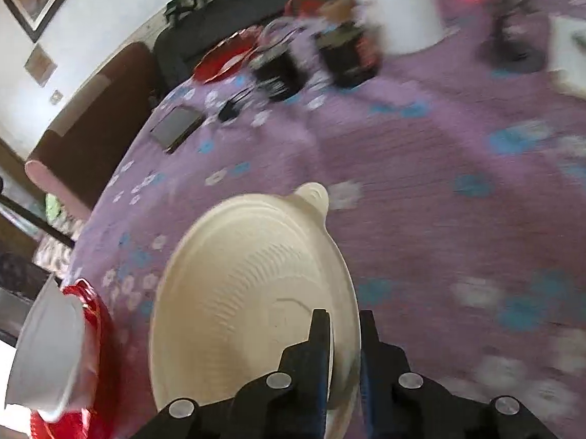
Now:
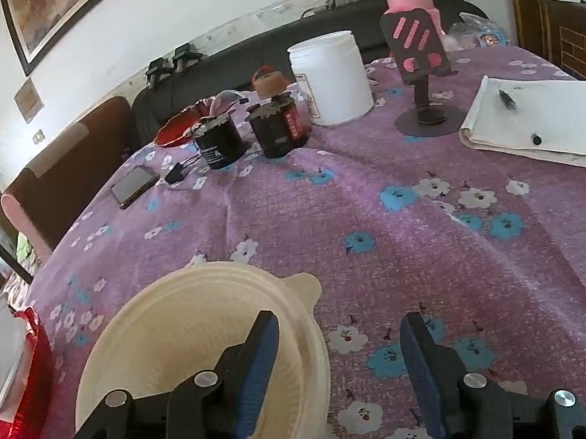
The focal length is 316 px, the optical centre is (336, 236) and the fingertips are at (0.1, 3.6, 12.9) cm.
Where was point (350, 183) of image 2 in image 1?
[448, 118]
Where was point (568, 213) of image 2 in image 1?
out of view
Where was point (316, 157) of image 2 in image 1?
[398, 88]
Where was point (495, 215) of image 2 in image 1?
out of view
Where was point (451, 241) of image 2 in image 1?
[564, 190]
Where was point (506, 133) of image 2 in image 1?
out of view
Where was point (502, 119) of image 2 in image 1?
[585, 65]
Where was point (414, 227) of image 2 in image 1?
[528, 172]
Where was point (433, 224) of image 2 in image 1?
[545, 170]
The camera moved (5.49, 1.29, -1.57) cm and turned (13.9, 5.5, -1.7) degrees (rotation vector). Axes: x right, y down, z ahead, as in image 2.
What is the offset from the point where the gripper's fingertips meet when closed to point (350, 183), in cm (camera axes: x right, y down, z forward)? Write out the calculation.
Match in image 1: (448, 118)
Lens distortion: too large to triangulate
Estimated depth ≈ 25.5 cm
Right of the camera = (x - centre x) * depth / focal length = (350 - 336) * 25.5 / 316 = 1.1 cm
Down from the camera = (y - centre y) * depth / focal length = (183 - 236) * 25.5 / 316 = -4.3 cm
Offset = (right, down, depth) - fingertips = (1.1, -4.3, 25.5) - (0.1, 3.6, 12.9) = (1.0, -7.9, 12.6) cm
Would closing now pinch that exact spot? no
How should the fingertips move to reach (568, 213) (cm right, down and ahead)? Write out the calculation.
Match in image 1: out of view, so can't triangulate
Estimated depth ≈ 17.6 cm
Right of the camera ≈ 16.1 cm
Down from the camera ≈ -1.6 cm
Offset = (right, down, depth) - fingertips = (16.1, -1.6, 17.6) - (0.1, 3.6, 12.9) = (16.0, -5.2, 4.7) cm
Would closing now pinch that exact spot? no
